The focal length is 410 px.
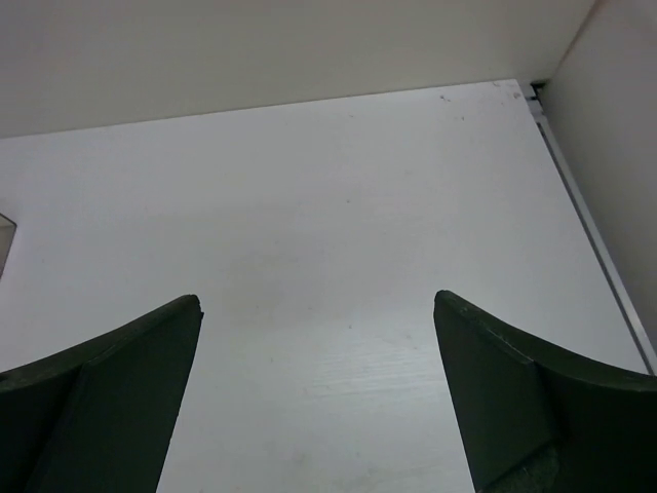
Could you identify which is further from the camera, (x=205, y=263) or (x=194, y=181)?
(x=194, y=181)

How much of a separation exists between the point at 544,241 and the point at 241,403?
37.1 cm

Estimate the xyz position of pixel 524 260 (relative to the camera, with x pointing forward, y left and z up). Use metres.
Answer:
(0.448, -0.215, -0.012)

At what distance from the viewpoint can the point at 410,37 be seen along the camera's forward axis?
483mm

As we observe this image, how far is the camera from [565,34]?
504mm

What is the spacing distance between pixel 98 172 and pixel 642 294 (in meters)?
0.66

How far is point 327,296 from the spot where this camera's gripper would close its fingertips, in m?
0.29

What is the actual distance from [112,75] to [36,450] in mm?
521

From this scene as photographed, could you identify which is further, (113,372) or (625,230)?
(625,230)

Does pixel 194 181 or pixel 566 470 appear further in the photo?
pixel 194 181

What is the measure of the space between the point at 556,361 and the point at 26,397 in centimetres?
9.7

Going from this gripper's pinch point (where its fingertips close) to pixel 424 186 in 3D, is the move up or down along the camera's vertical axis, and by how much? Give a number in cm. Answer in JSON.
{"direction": "up", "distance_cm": 9.6}

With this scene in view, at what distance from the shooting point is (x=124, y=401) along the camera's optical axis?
9.5 centimetres

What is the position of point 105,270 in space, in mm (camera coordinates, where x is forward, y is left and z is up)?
(461, 258, -24)

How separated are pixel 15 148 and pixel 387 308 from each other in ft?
1.77

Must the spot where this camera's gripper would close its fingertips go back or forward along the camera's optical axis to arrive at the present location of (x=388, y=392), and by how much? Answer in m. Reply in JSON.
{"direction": "forward", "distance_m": 0.244}

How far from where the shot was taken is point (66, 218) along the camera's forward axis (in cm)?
49.4

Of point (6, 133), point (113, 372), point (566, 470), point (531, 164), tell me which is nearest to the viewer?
point (566, 470)

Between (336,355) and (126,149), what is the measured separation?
15.28 inches

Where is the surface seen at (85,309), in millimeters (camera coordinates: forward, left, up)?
(442, 269, -66)

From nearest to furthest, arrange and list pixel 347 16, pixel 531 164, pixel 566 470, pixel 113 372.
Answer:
pixel 566 470 → pixel 113 372 → pixel 347 16 → pixel 531 164

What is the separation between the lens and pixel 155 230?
1.579 feet

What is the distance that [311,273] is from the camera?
45.1 centimetres

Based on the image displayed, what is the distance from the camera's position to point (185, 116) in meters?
0.56

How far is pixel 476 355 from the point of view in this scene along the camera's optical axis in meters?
0.10

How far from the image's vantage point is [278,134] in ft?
1.76

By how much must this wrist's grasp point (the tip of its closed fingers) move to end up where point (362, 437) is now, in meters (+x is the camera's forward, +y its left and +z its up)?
(0.228, -0.035, -0.156)
